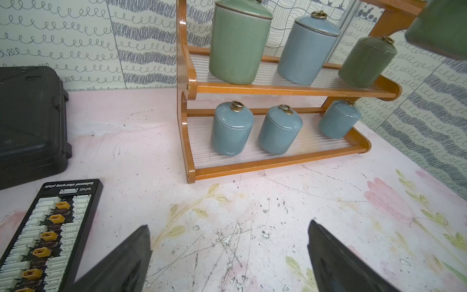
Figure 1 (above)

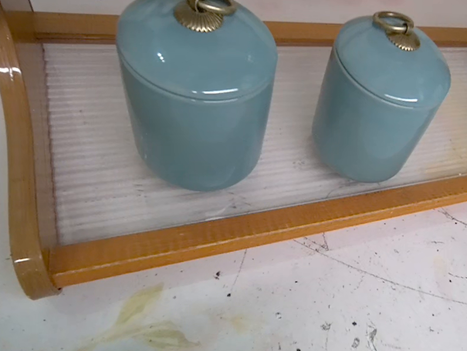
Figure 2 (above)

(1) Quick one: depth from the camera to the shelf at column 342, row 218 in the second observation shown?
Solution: Somewhere near 24.5 cm.
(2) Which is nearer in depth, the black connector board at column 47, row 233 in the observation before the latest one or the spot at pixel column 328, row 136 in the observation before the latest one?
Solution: The black connector board at column 47, row 233 in the observation before the latest one, it seems.
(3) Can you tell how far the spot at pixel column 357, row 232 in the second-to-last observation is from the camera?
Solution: 30.1 cm or so.
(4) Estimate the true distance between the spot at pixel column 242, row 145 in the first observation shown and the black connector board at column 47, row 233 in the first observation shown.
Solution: Roughly 29.1 cm.
